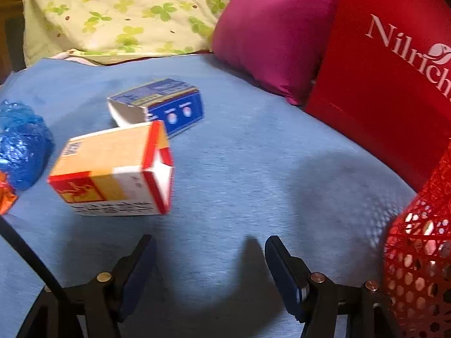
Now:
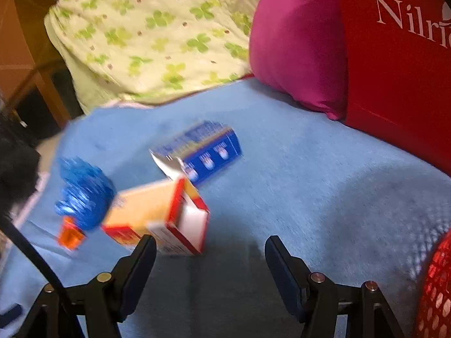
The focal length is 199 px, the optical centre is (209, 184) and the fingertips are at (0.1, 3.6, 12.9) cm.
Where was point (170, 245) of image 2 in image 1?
[134, 201]
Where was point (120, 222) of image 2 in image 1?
[75, 170]
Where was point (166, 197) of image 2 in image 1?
[138, 140]
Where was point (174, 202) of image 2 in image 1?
[148, 147]
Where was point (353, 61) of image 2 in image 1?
[329, 58]
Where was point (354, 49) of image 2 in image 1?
[333, 50]
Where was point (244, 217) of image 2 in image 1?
[211, 176]
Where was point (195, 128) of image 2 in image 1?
[157, 83]
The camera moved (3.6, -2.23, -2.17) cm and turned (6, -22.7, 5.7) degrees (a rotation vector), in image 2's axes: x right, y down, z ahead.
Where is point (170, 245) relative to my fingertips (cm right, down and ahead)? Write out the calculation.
Same point in image 1: (134, 201)
Lens distortion: small
Corrected for the turn = (134, 201) rotated by (-6, 22.7, -5.7) degrees = (219, 224)
Parallax in x = 219 - 170 = 49 px
Pixels from centre = 219 - 209 = 10 px
Depth = (focal length * move right - pixels from centre * move ahead) / parallax = (199 * 3.6 - 10 * (-2.17)) / 49 = (716.4 - (-21.7)) / 49 = 738.1 / 49 = 15.1 cm
Right of the camera: about -3.1 cm
Down from the camera: about 4.9 cm
Offset = (right, down, depth) - fingertips = (-3.1, 4.9, 15.1) - (0.1, 3.6, 12.9) = (-3.2, 1.3, 2.2) cm
Between the fingers? no
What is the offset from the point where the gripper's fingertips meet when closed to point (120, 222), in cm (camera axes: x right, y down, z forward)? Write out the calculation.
Same point in image 1: (75, 170)
Lens distortion: too large to triangulate
Depth: about 15.5 cm
Right of the camera: about -7.6 cm
Down from the camera: about 3.3 cm
Offset = (right, down, depth) - fingertips = (-7.6, 3.3, 15.5) - (0.1, 3.6, 12.9) = (-7.7, -0.3, 2.6) cm
Between the fingers? no
